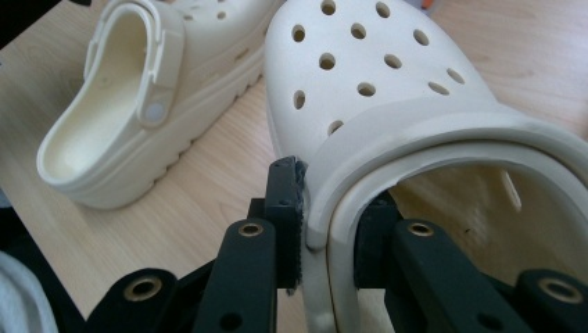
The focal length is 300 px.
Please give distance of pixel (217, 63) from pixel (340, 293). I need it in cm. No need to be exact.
Close to 22 cm.
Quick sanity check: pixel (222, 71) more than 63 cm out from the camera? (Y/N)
N
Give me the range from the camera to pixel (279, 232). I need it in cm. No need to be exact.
It's about 8 cm away.
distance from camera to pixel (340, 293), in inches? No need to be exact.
Estimated at 3 in.
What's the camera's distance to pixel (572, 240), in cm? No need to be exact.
About 9 cm.
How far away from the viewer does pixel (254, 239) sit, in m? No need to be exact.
I'd say 0.07 m.
